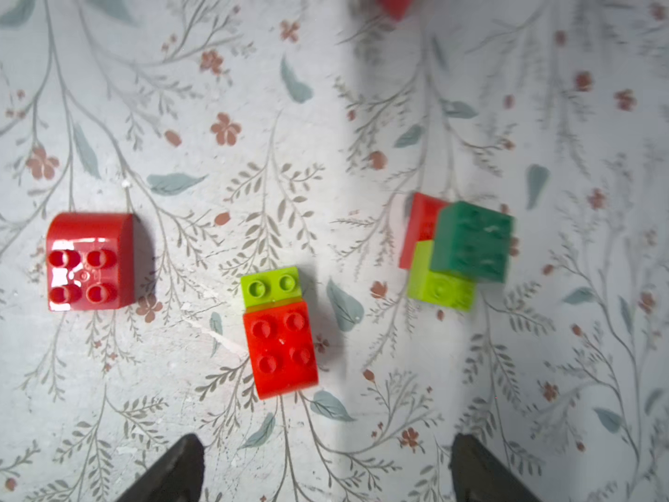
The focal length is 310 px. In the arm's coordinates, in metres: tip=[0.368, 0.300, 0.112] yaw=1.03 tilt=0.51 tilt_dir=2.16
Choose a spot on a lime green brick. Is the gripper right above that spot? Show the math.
Lime green brick: pixel (436, 288)
Spot straight below the gripper: (302, 377)
Error right in the picture ≈ 0.071 m
Error up in the picture ≈ 0.044 m
Picture right, in the arm's axes = (cos(yaw), sin(yaw)) = (cos(1.03), sin(1.03)) = (0.515, 0.857)
Picture up, in the arm's axes = (-sin(yaw), cos(yaw)) = (-0.857, 0.515)
Move = error right × picture right + error up × picture up = 0.071 × (0.515, 0.857) + 0.044 × (-0.857, 0.515) = (-0.001, 0.084) m
New position = tip + move = (0.368, 0.300) + (-0.001, 0.084) = (0.367, 0.384) m
Length of the move = √((-0.001)² + 0.084²) = 0.084 m
Lined up (within 0.02 m)? 0.084 ≥ 0.02, so no
